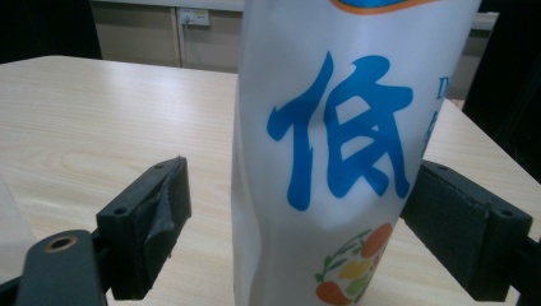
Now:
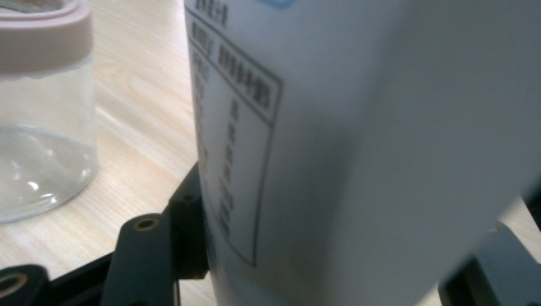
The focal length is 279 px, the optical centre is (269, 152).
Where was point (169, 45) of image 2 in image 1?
[99, 110]
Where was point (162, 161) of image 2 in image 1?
hidden
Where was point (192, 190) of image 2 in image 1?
on the gripper
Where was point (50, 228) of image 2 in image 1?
out of view
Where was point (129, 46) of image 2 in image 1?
[57, 127]
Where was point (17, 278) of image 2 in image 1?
on the gripper
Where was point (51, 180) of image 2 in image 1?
out of view
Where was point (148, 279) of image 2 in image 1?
on the gripper
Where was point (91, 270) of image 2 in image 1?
on the gripper
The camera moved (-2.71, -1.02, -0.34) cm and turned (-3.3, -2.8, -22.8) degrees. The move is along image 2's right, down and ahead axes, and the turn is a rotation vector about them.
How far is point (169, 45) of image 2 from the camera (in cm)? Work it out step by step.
In image 1: (99, 110)
Lens distortion: small
With the camera's turn undone = (99, 110) rotated by (3.3, 2.8, 22.8) degrees = (146, 35)
Shift in x = 146 − 169 = -23 px
Pixels from centre = 146 − 269 = -123 px
Depth = (focal length × move right − pixels from centre × move ahead) / shift = (279 × (-2.71) − (-123) × (-0.34)) / (-23) = (-756.09 − 41.82) / (-23) = -797.91 / (-23) = 34.7 cm
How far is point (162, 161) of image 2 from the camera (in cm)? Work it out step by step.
In image 1: hidden, so can't triangulate
Estimated depth ≈ 19.1 cm
